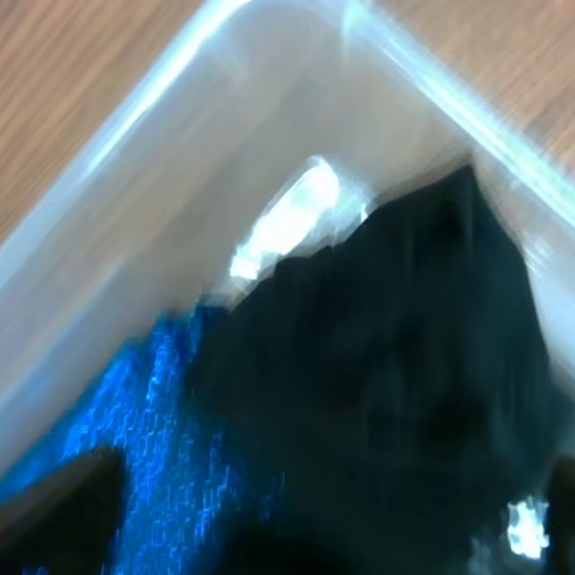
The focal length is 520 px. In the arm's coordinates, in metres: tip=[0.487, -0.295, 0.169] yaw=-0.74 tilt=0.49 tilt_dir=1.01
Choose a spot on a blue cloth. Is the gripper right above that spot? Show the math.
Blue cloth: pixel (115, 417)
Where the gripper would land: (361, 364)
Gap right in the picture ≈ -0.091 m
Gap up in the picture ≈ -0.014 m
Picture right, in the arm's axes = (cos(yaw), sin(yaw)) = (cos(-0.74), sin(-0.74)) = (0.738, -0.674)
Picture up, in the arm's axes = (-sin(yaw), cos(yaw)) = (0.674, 0.738)
Move = gap right * picture right + gap up * picture up = -0.091 * (0.738, -0.674) + (-0.014) * (0.674, 0.738) = (-0.077, 0.051) m
New position = tip + move = (0.487, -0.295) + (-0.077, 0.051) = (0.410, -0.244) m
Length of the move = sqrt((-0.077)^2 + 0.051^2) = 0.092 m
Lined up (within 0.02 m)? 0.092 >= 0.02, so no
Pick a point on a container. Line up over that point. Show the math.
Container: pixel (286, 82)
Where the gripper would land: (361, 364)
Gap right in the picture ≈ -0.039 m
Gap up in the picture ≈ 0.145 m
Picture right, in the arm's axes = (cos(yaw), sin(yaw)) = (cos(-0.74), sin(-0.74)) = (0.738, -0.674)
Picture up, in the arm's axes = (-sin(yaw), cos(yaw)) = (0.674, 0.738)
Move = gap right * picture right + gap up * picture up = -0.039 * (0.738, -0.674) + 0.145 * (0.674, 0.738) = (0.069, 0.133) m
New position = tip + move = (0.487, -0.295) + (0.069, 0.133) = (0.556, -0.162) m
Length of the move = sqrt(0.069^2 + 0.133^2) = 0.150 m
Already lined up (within 0.02 m)? 0.150 >= 0.02, so no
